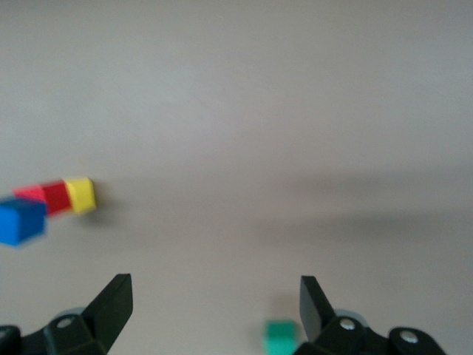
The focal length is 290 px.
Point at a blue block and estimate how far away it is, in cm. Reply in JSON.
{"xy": [22, 216], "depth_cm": 37.1}
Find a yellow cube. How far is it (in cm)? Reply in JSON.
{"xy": [79, 188], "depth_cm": 47.2}
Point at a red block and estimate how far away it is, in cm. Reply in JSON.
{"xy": [52, 194], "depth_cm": 42.4}
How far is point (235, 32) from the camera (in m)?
0.426
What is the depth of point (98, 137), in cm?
48.4
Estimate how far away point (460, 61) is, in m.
0.397
